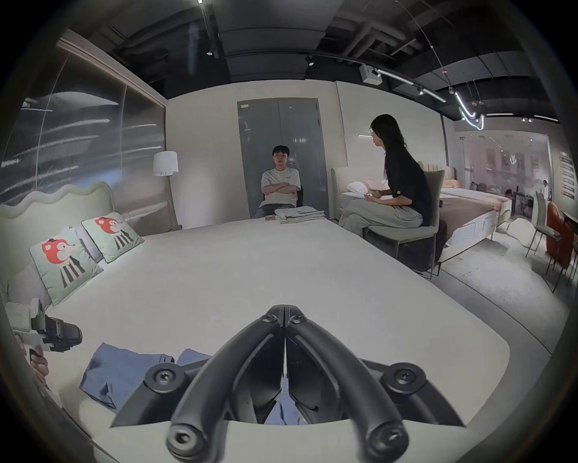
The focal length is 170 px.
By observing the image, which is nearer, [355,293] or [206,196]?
[355,293]

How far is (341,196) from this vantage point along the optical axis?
2776 mm

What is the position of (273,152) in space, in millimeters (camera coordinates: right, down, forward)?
(-182, -928, 1885)

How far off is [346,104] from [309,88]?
0.779 m

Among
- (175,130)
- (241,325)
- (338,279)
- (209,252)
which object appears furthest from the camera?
(175,130)

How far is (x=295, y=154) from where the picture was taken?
2768 millimetres

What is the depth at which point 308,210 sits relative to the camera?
1.255m

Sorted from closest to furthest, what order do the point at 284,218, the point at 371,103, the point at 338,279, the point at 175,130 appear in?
the point at 338,279
the point at 284,218
the point at 175,130
the point at 371,103

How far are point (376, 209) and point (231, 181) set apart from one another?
2365 millimetres

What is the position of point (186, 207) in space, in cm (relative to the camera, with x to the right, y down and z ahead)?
(-179.7, -42.5, 266.6)

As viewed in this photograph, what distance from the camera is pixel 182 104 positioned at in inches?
84.46

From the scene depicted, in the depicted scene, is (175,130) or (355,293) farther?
(175,130)

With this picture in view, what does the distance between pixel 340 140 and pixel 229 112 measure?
80.98 inches

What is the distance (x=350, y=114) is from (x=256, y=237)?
3.190m

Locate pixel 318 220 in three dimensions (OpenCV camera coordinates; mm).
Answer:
(188, -71, 1091)

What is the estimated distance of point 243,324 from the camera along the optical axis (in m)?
0.322

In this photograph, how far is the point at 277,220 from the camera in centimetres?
118.7

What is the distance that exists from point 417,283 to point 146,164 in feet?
9.948

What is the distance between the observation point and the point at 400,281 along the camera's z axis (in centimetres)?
39.4

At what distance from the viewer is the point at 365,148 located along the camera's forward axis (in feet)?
9.478

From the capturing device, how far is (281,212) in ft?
4.087

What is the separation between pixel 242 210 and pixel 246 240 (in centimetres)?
216.1

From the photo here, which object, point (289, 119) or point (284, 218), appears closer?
point (284, 218)
